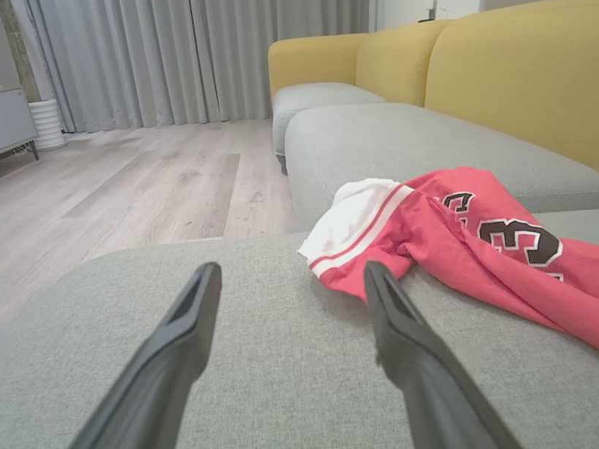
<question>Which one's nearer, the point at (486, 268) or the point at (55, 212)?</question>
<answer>The point at (486, 268)</answer>
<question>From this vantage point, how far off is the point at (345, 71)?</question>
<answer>267.0 centimeters</answer>
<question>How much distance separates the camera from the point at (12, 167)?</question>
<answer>235.5 centimeters</answer>
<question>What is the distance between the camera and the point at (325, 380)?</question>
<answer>22.3 centimeters</answer>
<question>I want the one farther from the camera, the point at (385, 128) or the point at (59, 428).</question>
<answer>The point at (385, 128)</answer>
